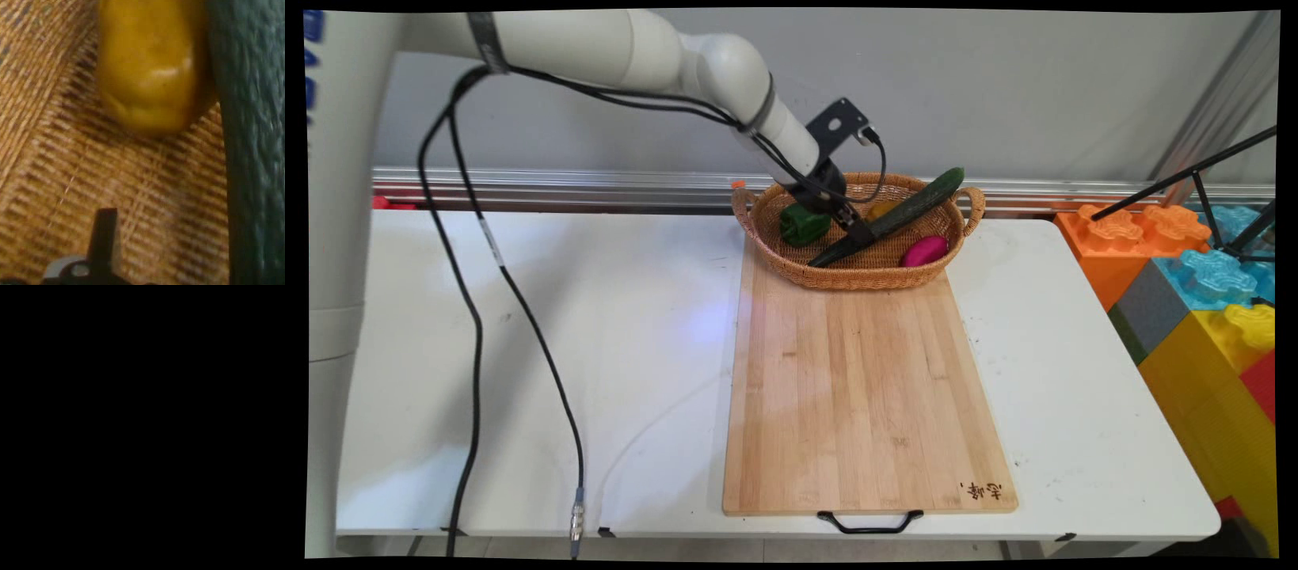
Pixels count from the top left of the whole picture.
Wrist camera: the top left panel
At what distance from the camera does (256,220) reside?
0.636 ft

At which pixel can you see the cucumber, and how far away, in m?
(258, 66), 0.191 m

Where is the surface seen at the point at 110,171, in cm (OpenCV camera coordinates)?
(-1.5, 1.3, 26.1)

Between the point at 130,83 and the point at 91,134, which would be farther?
the point at 91,134

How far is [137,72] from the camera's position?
21.8cm

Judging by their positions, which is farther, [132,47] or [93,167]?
[93,167]

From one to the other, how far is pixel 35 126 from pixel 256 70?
0.116 m

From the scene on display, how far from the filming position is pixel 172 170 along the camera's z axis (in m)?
0.260

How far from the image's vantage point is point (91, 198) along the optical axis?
25.7 cm

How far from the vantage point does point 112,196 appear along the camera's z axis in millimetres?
257

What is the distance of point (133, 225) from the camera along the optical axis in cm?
25.2

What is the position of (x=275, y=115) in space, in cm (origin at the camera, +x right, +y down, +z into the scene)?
(4.4, -0.9, 19.1)

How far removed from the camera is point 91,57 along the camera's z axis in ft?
0.907

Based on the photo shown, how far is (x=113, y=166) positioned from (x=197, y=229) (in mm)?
47

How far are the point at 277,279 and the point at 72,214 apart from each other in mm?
99

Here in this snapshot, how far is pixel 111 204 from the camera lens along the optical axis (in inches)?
10.08

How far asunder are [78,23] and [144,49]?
0.235 feet

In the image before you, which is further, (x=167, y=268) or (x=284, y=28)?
(x=167, y=268)
